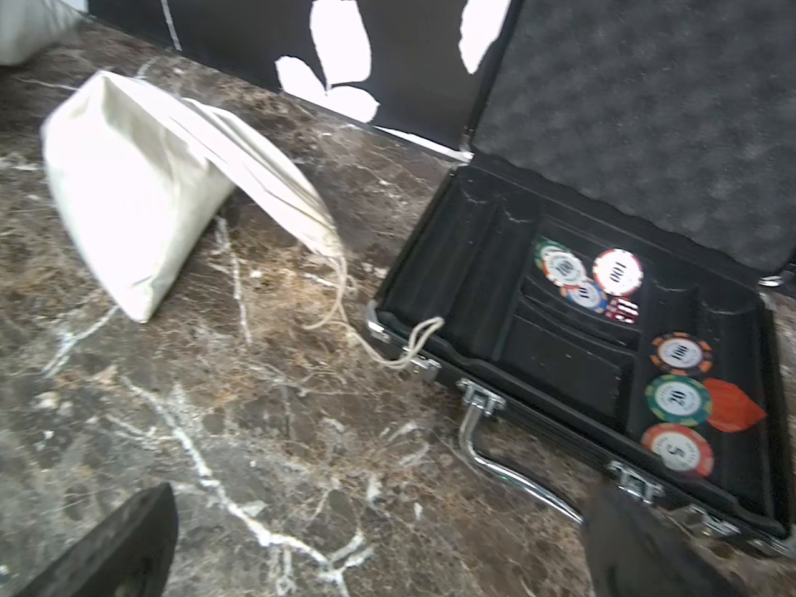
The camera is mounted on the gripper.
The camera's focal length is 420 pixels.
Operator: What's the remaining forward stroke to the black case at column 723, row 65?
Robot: about 276 millimetres
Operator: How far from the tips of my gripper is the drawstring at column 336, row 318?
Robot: about 247 millimetres
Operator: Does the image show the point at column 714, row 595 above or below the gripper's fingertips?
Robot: below
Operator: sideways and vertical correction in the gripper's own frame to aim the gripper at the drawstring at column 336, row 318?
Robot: left 33 millimetres, down 100 millimetres
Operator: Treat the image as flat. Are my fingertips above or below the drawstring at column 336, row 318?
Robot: below
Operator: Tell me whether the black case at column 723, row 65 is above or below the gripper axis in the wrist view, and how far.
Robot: up 73 millimetres
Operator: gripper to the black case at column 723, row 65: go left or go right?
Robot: right
